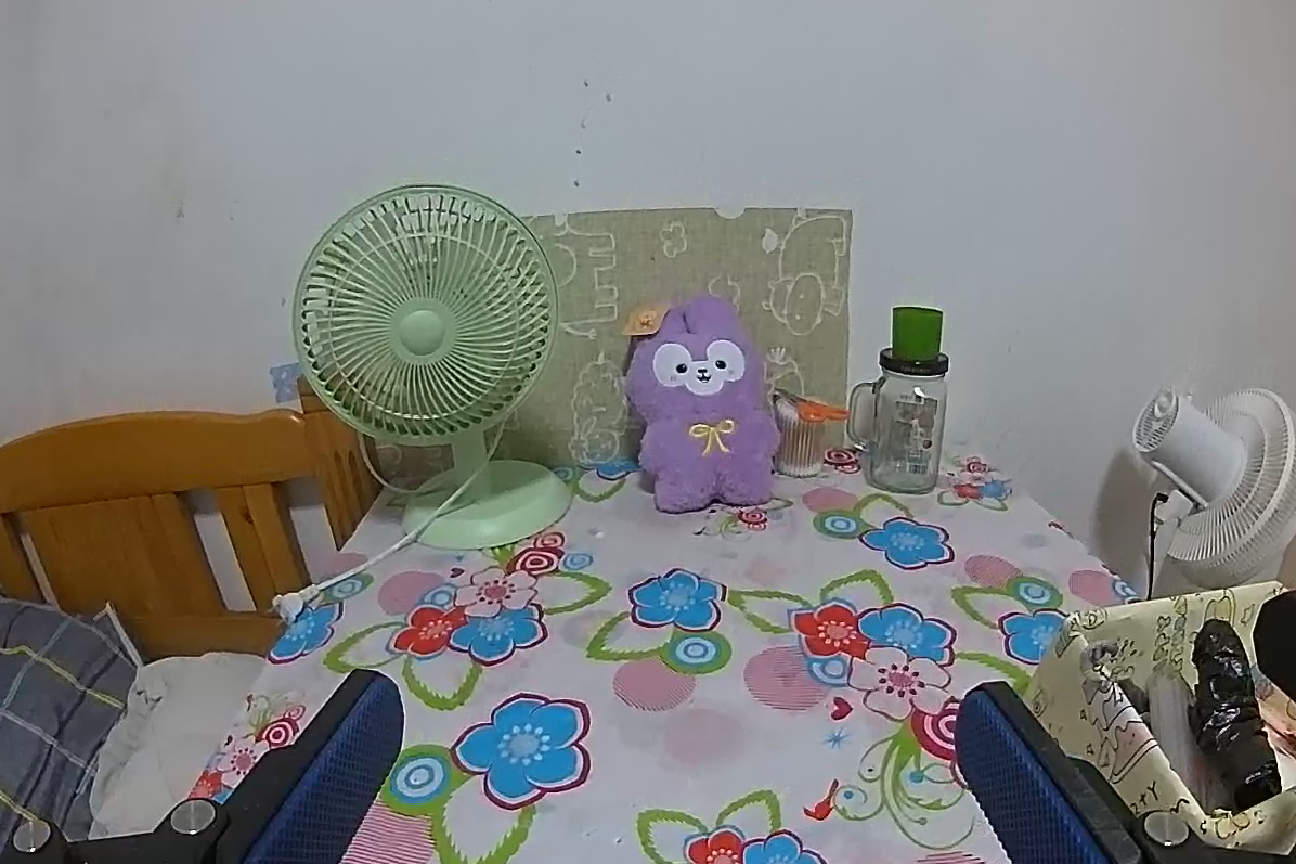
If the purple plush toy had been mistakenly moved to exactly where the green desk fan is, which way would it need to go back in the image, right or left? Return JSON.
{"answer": "right"}
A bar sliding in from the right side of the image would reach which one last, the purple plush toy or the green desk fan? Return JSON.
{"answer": "the green desk fan"}
